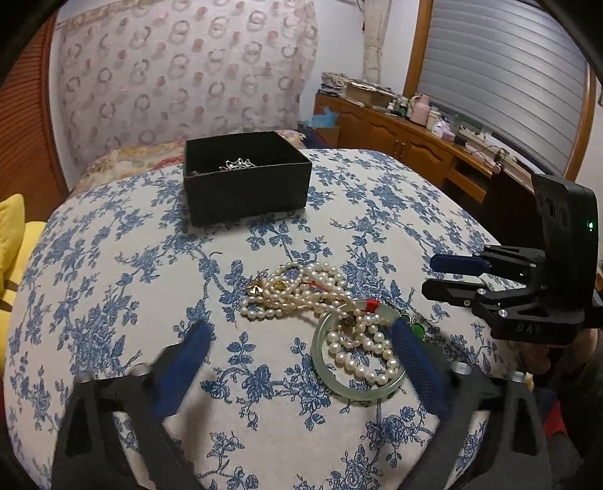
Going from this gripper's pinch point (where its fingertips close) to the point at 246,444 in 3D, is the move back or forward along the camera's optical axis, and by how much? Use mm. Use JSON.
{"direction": "back", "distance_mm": 34}

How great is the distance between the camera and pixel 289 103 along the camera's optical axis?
183.5 cm

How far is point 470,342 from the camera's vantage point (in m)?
0.157

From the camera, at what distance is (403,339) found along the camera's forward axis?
9.5 cm

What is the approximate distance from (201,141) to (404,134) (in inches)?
56.55

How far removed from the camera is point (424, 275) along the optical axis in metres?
0.210

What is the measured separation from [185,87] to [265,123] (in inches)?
33.16

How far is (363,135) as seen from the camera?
1571 millimetres

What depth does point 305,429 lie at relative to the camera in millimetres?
108

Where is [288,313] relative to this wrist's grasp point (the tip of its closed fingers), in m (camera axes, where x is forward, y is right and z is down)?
(0.035, -0.009, 0.007)

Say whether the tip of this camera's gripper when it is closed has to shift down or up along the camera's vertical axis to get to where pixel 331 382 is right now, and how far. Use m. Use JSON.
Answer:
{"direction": "down", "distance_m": 0.043}

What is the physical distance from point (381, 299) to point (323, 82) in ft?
7.832

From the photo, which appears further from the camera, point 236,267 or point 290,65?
point 290,65

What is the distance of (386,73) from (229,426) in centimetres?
241.8

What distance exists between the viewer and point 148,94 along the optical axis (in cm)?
120.2

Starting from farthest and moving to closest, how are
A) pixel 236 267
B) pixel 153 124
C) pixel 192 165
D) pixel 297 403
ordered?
pixel 153 124 > pixel 192 165 > pixel 236 267 > pixel 297 403

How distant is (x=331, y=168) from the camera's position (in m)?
0.359

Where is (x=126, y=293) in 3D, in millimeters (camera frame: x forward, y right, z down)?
(152, -147, 31)

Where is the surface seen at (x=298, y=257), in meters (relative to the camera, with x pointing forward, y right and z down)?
(0.206, -0.002, 0.001)

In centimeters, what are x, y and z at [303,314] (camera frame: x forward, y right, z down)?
(16.6, 0.1, 4.2)

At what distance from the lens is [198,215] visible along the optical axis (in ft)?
0.687

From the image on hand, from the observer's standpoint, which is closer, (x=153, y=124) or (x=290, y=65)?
(x=153, y=124)

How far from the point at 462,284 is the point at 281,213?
0.191 m

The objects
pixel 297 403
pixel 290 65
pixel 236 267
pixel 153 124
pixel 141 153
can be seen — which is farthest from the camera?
pixel 290 65

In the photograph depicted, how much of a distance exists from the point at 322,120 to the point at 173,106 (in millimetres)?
1264

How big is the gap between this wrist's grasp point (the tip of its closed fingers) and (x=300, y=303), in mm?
36

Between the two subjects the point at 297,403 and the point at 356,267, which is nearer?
the point at 297,403
